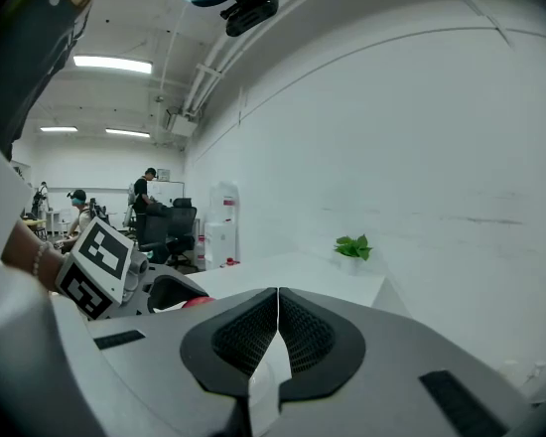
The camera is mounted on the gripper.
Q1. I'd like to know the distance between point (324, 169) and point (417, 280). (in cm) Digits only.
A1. 77.2

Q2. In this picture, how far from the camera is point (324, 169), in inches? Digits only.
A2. 33.5

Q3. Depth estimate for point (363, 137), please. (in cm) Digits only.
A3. 65.0

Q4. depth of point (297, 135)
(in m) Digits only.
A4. 1.002

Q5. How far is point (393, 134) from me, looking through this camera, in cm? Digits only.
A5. 53.3

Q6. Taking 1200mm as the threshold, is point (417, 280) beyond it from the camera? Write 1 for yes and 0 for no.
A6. 0

